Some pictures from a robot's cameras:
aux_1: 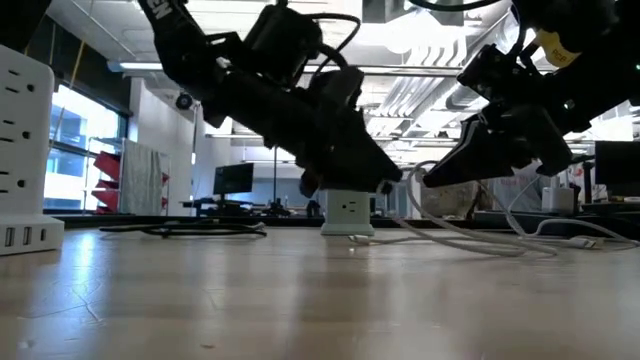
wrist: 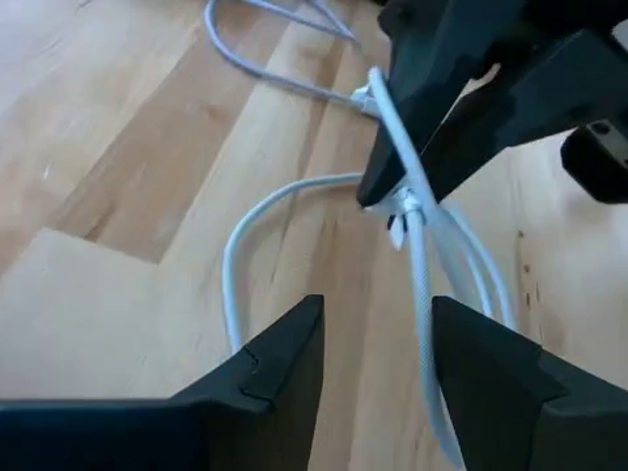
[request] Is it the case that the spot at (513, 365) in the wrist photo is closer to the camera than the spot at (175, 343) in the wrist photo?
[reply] yes
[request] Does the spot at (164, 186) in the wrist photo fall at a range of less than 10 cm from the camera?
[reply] no
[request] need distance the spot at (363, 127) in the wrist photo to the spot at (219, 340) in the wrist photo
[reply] 16.4 cm
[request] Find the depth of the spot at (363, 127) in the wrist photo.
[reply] 26.4 cm
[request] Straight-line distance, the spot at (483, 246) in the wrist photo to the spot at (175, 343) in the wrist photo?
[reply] 16.9 cm
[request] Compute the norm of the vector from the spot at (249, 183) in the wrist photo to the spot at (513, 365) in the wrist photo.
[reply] 16.0 cm
